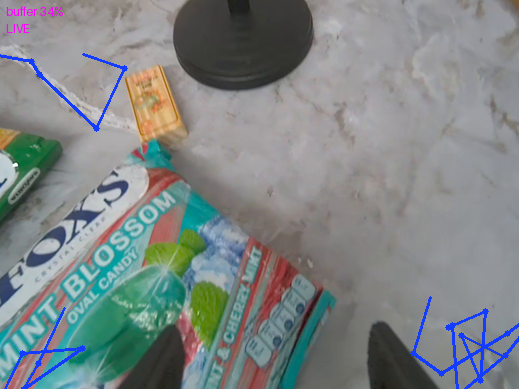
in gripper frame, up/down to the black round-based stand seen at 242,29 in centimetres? Up 5.0 cm
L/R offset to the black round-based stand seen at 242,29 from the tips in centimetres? Left 2.2 cm
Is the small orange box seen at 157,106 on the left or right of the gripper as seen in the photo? Left
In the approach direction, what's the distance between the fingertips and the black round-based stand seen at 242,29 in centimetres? Around 20.4 cm
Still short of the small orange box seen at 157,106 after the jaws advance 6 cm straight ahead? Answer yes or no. Yes
